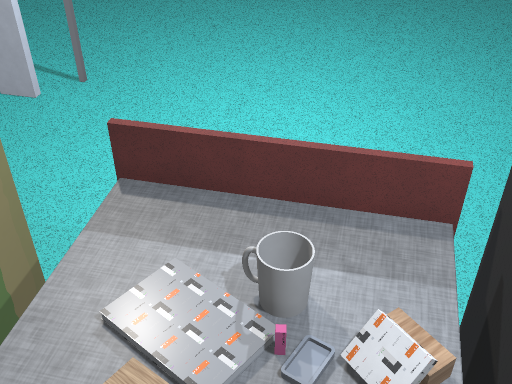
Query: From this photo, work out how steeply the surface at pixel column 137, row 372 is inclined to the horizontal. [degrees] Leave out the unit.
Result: 0
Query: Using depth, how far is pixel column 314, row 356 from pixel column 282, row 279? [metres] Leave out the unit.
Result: 0.12
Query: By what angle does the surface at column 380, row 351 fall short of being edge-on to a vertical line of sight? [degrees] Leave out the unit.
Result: 48
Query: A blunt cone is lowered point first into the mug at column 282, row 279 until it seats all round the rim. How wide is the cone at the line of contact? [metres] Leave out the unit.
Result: 0.08
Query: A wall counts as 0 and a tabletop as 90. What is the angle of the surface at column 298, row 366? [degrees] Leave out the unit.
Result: 90
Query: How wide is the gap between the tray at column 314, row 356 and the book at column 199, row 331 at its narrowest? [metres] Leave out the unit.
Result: 0.04
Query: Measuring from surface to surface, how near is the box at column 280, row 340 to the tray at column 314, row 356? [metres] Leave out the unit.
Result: 0.01
